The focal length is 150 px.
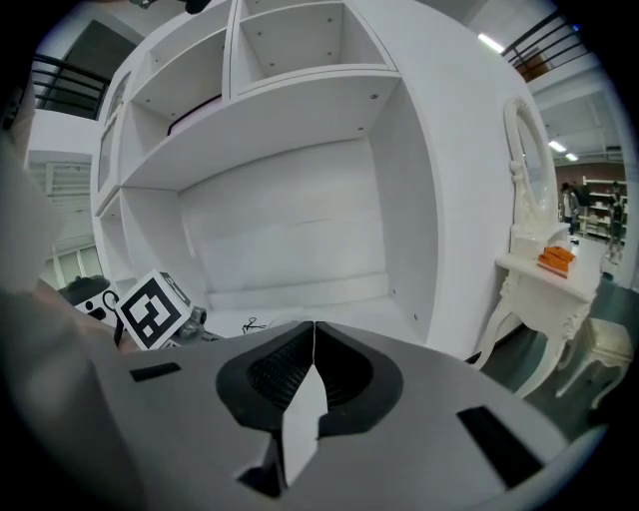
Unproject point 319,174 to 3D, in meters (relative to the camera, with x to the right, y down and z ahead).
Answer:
(0.001, -0.234, 0.424)

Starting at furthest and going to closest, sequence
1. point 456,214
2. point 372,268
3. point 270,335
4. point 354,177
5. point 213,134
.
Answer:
point 372,268
point 354,177
point 213,134
point 456,214
point 270,335

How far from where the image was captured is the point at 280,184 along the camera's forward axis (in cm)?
43.8

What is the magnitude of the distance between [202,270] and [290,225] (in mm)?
433

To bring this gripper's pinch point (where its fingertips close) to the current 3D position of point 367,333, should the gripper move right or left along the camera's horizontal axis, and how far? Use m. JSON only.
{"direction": "right", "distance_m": 0.037}

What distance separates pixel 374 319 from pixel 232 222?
549 millimetres

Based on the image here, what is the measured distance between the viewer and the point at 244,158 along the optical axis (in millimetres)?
386

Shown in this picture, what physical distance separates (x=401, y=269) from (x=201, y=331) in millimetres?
427

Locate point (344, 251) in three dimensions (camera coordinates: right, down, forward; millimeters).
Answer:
(83, -3, 469)

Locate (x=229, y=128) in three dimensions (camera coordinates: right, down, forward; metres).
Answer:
(-0.184, -0.254, 0.230)

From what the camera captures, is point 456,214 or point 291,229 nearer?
point 456,214

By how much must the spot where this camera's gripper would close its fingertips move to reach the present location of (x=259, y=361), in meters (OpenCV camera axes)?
(-0.019, -0.004, -0.051)

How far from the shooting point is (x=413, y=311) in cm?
30.6

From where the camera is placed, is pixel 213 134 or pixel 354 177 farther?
pixel 354 177

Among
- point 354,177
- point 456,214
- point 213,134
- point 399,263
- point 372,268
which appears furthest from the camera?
point 372,268

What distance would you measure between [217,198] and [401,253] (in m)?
0.608

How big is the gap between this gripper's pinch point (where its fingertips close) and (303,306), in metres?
0.423

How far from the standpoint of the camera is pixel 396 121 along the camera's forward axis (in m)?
0.219

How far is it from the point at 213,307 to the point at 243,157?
1.949 feet

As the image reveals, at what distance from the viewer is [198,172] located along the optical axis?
1.208 feet

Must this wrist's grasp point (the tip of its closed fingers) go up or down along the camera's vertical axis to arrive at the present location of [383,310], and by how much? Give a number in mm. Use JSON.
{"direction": "down", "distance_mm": 120}

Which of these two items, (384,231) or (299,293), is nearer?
(384,231)

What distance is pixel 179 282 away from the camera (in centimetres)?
44.4

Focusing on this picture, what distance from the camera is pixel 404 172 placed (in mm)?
256

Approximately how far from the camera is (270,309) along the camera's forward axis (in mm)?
504

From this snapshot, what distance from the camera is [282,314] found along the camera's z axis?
466mm

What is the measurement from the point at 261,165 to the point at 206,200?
24.8 cm
